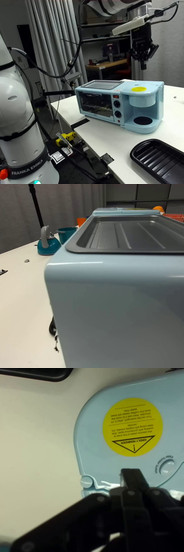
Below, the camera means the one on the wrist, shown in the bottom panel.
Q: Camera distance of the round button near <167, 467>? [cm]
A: 25.0cm
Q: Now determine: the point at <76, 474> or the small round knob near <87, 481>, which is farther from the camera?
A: The point at <76, 474>
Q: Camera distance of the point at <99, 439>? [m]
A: 0.245m
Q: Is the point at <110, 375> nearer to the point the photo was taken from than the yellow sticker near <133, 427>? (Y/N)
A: N
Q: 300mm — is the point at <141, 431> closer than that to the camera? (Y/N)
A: Y
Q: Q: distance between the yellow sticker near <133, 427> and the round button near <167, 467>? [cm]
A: 6.1cm
